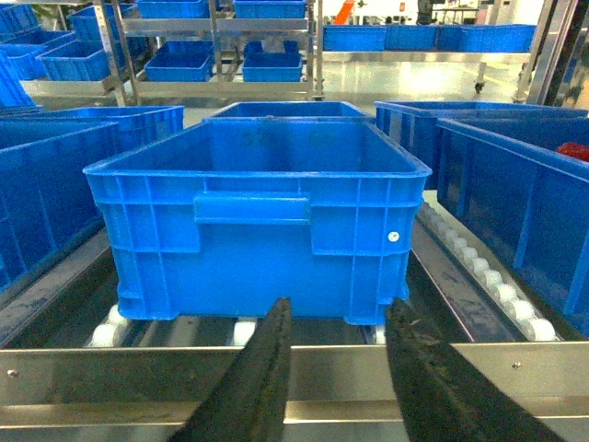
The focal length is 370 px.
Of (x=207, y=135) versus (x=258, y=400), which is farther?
(x=207, y=135)

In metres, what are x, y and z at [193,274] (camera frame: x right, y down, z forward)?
(-0.108, 0.048, 0.373)

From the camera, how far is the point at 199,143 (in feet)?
2.19

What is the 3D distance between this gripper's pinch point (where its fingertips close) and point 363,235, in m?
0.25

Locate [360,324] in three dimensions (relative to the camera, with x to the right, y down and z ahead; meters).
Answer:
(0.062, 0.100, 0.378)

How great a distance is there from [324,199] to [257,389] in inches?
10.52

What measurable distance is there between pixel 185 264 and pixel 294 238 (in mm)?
114

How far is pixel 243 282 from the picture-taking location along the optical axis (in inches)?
14.63

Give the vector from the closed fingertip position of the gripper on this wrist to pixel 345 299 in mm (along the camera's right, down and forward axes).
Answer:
(37, 51, 273)

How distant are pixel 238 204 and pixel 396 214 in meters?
0.14

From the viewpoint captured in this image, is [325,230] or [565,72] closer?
[325,230]

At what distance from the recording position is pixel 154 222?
0.35 m

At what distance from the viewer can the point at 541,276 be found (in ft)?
1.42

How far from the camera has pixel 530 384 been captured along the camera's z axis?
13.32 inches

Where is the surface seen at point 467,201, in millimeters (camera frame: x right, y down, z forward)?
(294, -46, 644)

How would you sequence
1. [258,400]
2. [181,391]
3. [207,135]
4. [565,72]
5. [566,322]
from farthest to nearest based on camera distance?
[565,72] > [207,135] > [566,322] > [181,391] > [258,400]

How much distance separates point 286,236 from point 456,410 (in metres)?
0.29

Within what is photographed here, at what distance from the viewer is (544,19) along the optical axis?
43.95 inches

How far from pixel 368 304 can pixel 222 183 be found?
18.7 cm

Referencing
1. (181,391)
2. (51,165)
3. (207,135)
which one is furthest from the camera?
(207,135)

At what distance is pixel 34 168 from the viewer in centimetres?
50.1

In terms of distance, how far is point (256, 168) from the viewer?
30.34 inches

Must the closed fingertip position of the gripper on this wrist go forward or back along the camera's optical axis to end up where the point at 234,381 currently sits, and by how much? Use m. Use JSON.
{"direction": "back", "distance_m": 0.032}

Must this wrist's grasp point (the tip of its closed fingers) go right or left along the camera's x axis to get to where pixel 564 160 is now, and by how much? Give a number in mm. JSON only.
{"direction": "right", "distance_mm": 271}

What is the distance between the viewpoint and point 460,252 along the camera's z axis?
574mm

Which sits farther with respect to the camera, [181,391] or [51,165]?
[51,165]

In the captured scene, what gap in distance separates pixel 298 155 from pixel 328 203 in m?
0.45
